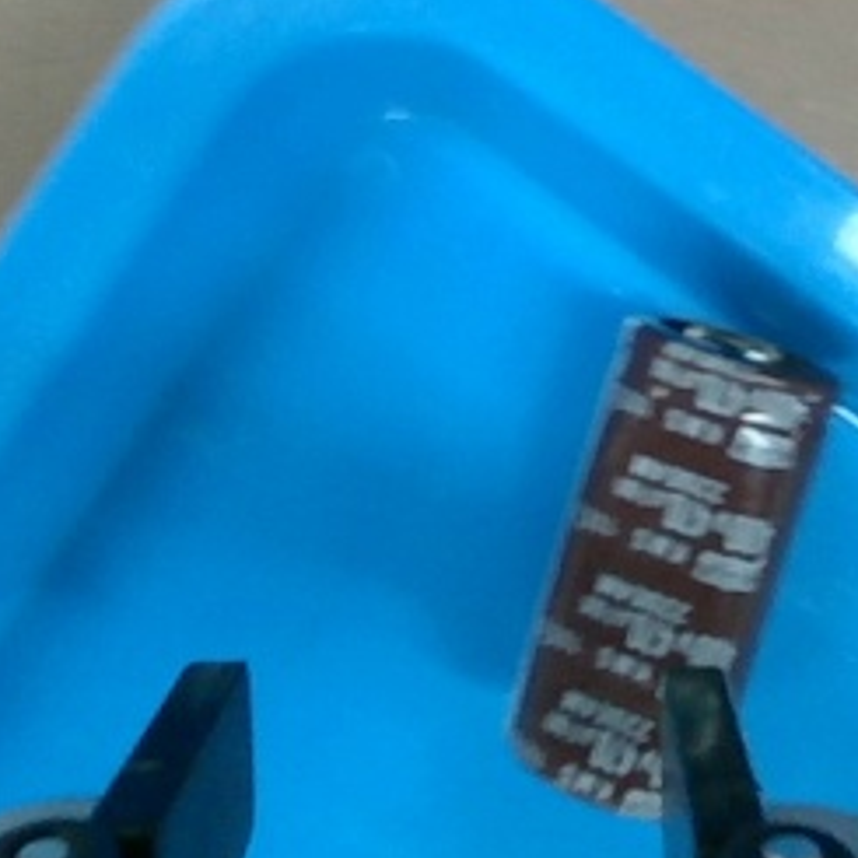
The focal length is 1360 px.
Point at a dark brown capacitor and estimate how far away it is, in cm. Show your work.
Pixel: (670, 555)
Edge pixels: (564, 537), (768, 601)
Span in the image = √((768 - 564)² + (601 - 537)²) = 214 px
Physical span ≈ 2.7 cm
Depth = focal length · physical span / span in the image = 1360 · 2.7 / 214 = 17.2 cm
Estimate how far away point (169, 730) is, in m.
0.141
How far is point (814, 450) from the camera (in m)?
0.173
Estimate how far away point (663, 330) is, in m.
0.177
